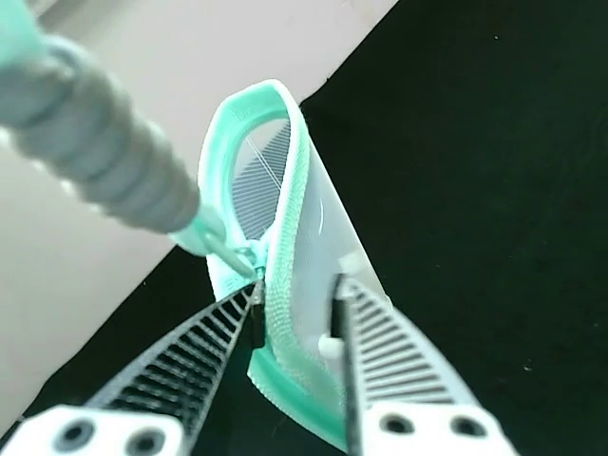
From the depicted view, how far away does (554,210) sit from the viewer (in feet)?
1.05

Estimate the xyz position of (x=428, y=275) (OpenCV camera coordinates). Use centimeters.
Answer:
(9.9, 3.8, 34.0)

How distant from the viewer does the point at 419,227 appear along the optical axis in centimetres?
36.7

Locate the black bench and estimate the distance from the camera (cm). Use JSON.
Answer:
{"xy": [494, 190], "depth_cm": 35.4}

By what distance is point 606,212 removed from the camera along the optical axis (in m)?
0.30

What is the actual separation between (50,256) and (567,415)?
1.405 feet

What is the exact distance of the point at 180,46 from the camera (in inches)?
15.84

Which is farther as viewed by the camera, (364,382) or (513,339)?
(513,339)

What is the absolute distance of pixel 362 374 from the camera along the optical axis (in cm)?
9.3

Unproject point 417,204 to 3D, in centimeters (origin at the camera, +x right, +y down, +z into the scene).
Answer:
(10.1, -2.0, 37.9)

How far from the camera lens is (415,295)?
0.34 metres

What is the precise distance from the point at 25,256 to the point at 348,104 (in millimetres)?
356

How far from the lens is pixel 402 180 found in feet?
1.32

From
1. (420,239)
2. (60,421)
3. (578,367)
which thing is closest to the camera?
(60,421)

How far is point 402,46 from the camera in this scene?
0.48 m

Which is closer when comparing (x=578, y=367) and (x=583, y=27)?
(x=578, y=367)

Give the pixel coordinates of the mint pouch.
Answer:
[318,228]

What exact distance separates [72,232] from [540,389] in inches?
15.82

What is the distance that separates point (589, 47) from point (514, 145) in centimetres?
12.3
